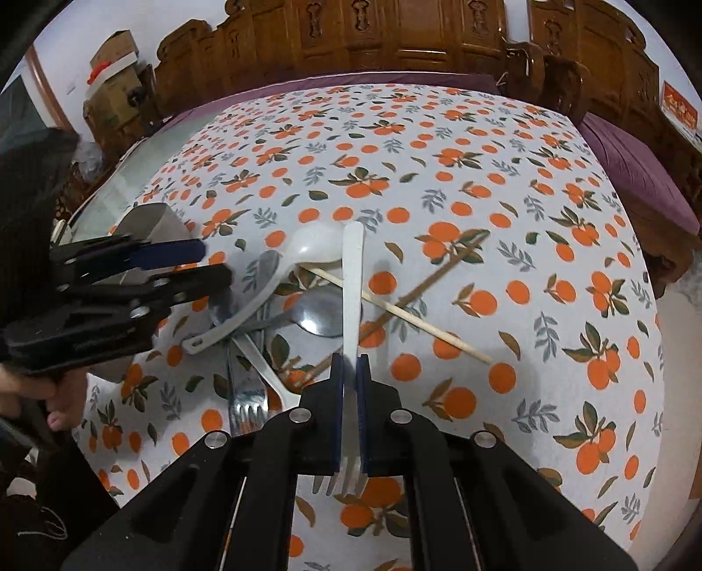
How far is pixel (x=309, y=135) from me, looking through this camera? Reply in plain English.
352 mm.
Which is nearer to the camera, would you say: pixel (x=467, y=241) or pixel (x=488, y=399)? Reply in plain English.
I'd say pixel (x=488, y=399).
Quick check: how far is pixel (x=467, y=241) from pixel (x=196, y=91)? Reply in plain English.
roughly 1848 mm
